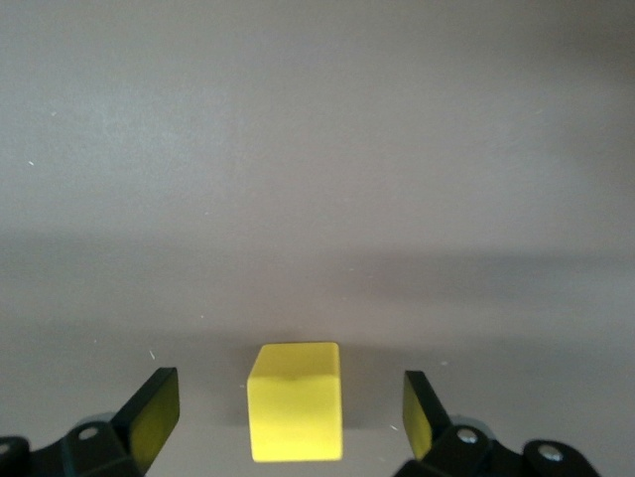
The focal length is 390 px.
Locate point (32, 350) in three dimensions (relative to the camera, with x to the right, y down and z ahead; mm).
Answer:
(-193, 74, 256)

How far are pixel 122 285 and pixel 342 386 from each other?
159mm

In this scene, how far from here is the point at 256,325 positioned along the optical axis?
0.250 m

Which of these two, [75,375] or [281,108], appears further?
[75,375]

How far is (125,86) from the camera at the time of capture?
0.768 feet

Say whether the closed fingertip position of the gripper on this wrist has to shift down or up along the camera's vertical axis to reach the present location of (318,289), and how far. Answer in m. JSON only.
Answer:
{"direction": "up", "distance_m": 0.028}

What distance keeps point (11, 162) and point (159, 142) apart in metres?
0.097

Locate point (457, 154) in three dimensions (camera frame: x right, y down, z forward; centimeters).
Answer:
(8.4, -5.2, 23.4)

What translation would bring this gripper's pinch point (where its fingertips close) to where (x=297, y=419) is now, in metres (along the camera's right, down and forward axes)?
(-0.001, 0.036, 0.039)

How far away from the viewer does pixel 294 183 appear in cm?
23.8

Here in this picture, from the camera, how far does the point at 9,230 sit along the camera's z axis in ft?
0.808

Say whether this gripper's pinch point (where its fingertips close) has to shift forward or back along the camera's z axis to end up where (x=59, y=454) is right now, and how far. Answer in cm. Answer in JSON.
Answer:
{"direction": "back", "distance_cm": 6.3}

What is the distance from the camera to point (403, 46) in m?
0.227

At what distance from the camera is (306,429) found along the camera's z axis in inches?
8.01

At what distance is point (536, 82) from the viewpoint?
0.228 metres

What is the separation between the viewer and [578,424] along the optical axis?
9.95 inches

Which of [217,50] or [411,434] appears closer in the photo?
[411,434]

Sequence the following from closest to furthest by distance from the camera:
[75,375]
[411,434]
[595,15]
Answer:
1. [411,434]
2. [595,15]
3. [75,375]

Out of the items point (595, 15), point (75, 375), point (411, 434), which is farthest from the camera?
point (75, 375)

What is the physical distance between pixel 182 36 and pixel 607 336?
32.7cm

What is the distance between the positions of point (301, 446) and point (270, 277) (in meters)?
0.098

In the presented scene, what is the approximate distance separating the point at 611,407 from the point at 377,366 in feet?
0.515

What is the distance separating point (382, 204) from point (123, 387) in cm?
21.1

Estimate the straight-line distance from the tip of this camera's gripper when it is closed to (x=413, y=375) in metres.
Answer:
0.052

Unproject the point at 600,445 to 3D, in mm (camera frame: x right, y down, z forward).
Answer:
(187, 137, 254)

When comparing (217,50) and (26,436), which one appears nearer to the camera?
(217,50)

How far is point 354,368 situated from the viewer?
252 mm
